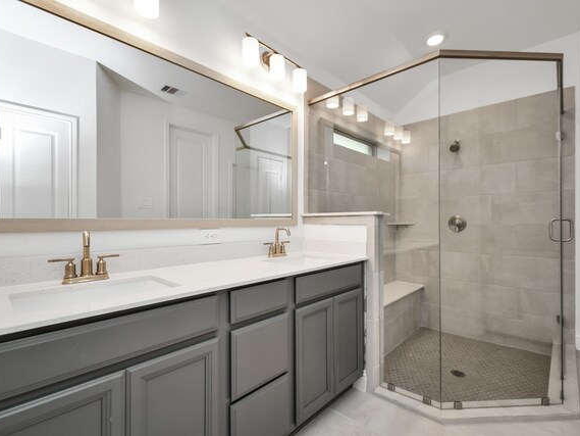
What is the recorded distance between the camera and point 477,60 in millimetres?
1732

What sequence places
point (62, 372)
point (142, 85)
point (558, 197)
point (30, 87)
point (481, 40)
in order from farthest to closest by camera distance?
point (481, 40) > point (558, 197) > point (142, 85) > point (30, 87) > point (62, 372)

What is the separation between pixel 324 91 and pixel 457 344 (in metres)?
2.19

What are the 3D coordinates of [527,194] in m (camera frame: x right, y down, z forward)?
(1.73, -0.17, 1.91)

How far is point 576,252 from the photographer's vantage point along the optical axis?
2.15 meters

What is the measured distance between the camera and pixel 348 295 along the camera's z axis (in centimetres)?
161

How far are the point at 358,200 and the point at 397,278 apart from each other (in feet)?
2.26

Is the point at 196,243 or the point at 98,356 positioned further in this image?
the point at 196,243

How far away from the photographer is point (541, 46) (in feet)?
7.45

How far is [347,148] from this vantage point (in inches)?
91.1

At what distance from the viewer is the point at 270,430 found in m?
1.18

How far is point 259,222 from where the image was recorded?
1819 millimetres

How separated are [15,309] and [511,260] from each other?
2731 millimetres

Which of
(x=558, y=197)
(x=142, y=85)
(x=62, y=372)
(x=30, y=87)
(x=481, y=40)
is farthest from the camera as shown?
(x=481, y=40)

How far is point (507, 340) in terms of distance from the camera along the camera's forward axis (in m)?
1.89

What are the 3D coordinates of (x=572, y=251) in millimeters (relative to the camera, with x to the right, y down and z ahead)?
(2311, 274, 2138)

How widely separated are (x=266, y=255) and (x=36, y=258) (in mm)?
1128

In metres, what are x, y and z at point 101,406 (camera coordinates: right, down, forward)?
(-0.52, 0.52, 0.76)

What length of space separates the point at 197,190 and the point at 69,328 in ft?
2.97

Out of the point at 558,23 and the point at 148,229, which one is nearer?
the point at 148,229

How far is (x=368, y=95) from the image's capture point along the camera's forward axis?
2.17 m

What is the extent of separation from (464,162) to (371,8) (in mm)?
1289
